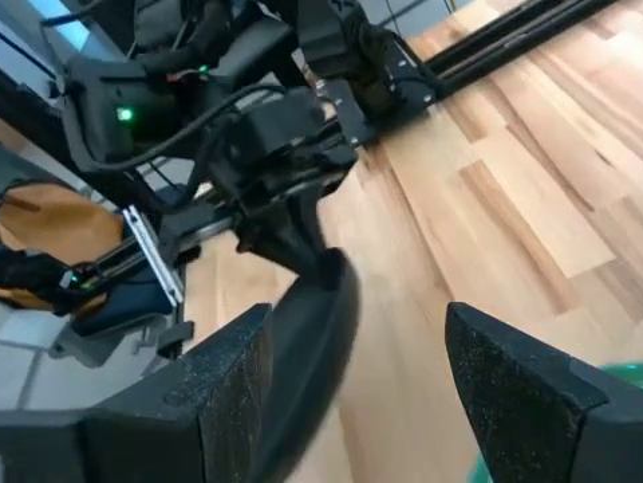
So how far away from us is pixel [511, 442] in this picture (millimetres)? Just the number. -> 76
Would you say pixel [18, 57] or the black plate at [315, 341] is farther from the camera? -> pixel [18, 57]
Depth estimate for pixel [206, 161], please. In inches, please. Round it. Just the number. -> 13
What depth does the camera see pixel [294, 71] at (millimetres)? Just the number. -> 866
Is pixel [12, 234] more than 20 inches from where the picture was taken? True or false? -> true
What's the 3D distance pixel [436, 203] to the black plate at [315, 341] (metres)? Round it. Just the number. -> 0.27
